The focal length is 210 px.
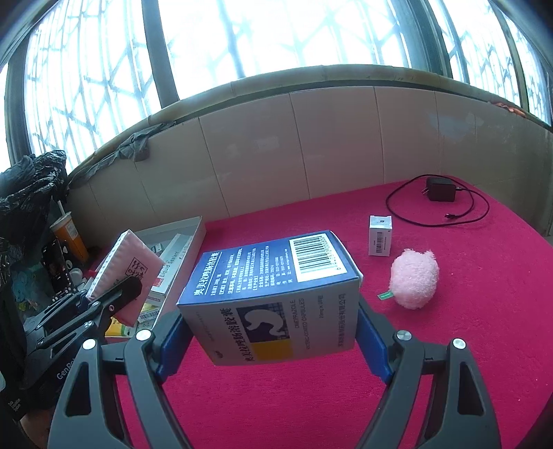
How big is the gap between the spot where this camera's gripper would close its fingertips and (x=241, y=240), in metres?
0.294

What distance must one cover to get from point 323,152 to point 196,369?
0.465 metres

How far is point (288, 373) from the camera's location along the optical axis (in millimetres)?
182

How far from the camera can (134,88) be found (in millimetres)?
495

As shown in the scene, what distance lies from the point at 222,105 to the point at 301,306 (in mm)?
479

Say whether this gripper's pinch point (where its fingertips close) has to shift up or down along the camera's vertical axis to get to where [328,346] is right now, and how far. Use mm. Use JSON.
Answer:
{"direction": "down", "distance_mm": 19}

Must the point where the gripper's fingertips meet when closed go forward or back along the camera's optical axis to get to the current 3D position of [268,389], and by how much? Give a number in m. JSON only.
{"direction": "forward", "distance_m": 0.042}

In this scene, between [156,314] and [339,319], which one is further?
[156,314]

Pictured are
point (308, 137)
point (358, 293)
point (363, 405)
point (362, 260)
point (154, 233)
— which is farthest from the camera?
point (154, 233)

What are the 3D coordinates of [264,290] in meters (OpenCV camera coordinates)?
(-0.004, 0.022, 0.083)

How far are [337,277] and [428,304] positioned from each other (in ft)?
0.687

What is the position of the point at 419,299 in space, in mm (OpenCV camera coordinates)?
(154, 68, 180)

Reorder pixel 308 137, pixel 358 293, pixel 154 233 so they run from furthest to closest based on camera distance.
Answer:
pixel 154 233
pixel 308 137
pixel 358 293

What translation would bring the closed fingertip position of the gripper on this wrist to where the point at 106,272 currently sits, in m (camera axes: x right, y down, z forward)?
(-0.138, -0.005, 0.005)

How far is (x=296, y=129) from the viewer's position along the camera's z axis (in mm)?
417

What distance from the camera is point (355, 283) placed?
77mm

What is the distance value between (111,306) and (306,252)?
149mm

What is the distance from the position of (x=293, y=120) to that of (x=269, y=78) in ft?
0.395

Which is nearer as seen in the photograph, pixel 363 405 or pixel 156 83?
pixel 363 405

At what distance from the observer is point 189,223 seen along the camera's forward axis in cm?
45.9

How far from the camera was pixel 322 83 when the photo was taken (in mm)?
395

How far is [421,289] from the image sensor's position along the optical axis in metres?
0.179

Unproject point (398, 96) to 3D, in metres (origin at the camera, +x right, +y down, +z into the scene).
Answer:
(0.298, -0.331, 0.364)

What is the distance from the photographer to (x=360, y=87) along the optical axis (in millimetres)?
363

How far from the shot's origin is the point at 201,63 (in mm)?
481

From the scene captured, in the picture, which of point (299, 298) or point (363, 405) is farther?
point (363, 405)

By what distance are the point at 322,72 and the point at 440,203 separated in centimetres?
39.4
